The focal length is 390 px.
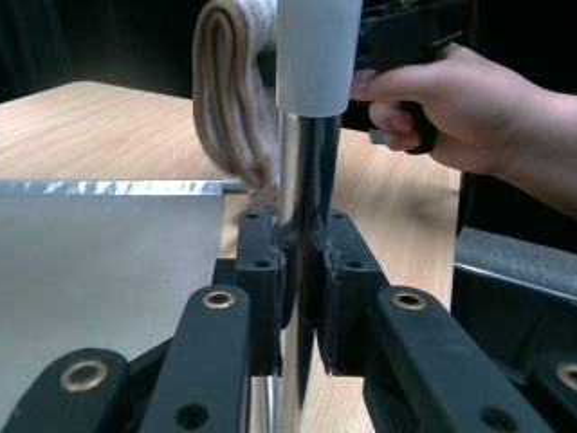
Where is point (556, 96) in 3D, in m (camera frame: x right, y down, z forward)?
(0.182, -0.082, 0.283)

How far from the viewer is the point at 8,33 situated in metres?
1.738

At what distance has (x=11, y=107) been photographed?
0.503 meters

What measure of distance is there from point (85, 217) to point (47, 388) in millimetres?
291

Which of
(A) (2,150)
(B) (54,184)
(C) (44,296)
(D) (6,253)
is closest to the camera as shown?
(C) (44,296)

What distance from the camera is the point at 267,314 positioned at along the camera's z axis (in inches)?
3.19

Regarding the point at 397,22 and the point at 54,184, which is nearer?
the point at 397,22

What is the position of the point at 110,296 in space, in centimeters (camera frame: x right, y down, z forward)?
(-11.3, 5.1, 23.8)

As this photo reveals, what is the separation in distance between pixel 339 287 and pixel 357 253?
11 mm

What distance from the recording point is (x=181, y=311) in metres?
0.235

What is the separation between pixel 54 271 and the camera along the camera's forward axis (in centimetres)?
25.1

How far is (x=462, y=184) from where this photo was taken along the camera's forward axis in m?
0.432

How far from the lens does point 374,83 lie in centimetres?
26.3

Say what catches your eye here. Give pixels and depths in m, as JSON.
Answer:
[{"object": "cloth", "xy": [231, 92], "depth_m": 0.265}]

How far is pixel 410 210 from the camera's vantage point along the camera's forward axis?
0.360 metres

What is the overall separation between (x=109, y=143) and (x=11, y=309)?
0.833 ft

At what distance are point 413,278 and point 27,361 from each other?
0.244 m

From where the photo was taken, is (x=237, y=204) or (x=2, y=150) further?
(x=2, y=150)
